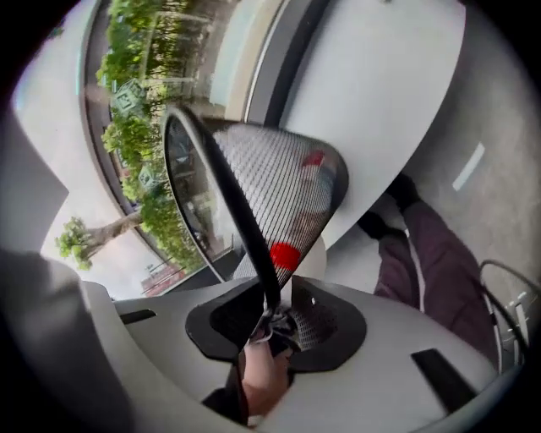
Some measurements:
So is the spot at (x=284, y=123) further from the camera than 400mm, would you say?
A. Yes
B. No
B.
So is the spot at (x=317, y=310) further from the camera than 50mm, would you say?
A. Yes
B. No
A.
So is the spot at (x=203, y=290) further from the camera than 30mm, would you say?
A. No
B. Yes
B.
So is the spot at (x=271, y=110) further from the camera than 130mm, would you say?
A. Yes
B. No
A.
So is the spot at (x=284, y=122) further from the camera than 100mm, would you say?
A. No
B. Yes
B.
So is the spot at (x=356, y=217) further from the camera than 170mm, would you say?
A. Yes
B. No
A.
